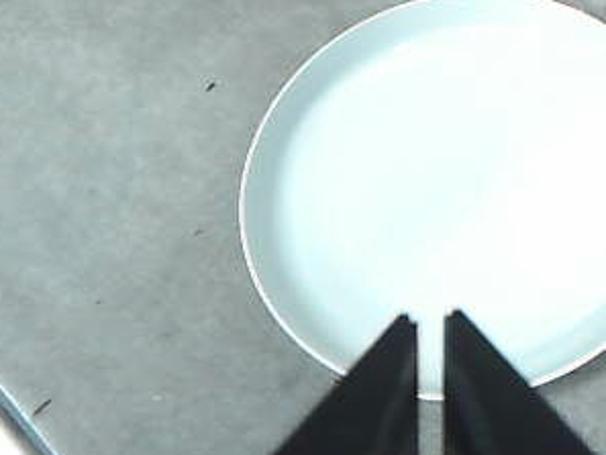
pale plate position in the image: (370, 105)
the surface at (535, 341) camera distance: 346 mm
